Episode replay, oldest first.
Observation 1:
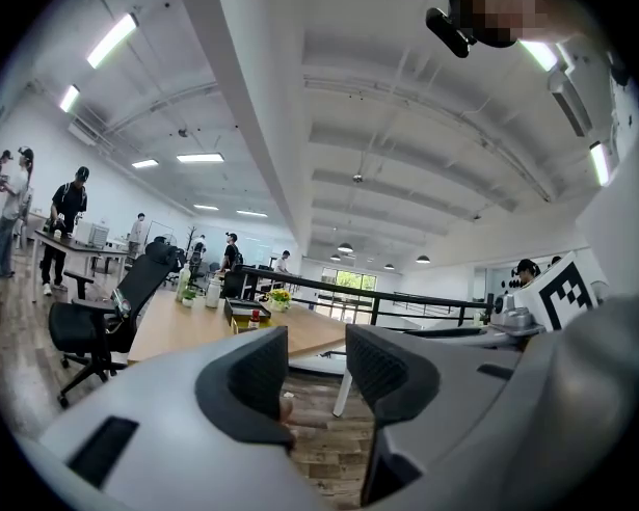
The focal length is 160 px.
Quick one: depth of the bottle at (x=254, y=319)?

0.63m.

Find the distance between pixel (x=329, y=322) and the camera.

1.11m.

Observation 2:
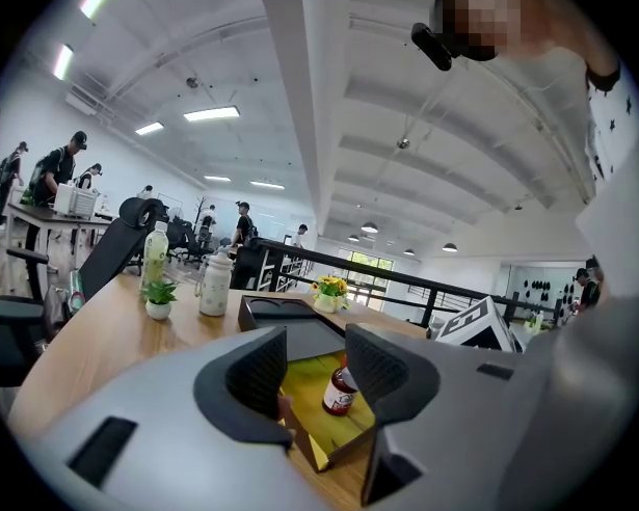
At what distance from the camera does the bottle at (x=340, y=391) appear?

0.19m.

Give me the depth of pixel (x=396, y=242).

5.79m.

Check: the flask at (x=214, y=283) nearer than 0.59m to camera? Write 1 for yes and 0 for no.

1

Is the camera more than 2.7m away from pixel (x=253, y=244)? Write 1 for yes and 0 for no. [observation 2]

0

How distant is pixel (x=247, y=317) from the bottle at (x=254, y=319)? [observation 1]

0.09m.

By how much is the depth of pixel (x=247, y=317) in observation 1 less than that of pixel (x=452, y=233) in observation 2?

4.69m.

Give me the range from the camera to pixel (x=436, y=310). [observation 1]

5.41m.

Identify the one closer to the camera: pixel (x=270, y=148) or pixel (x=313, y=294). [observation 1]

Pixel (x=270, y=148).

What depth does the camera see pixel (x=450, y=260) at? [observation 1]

5.06m.

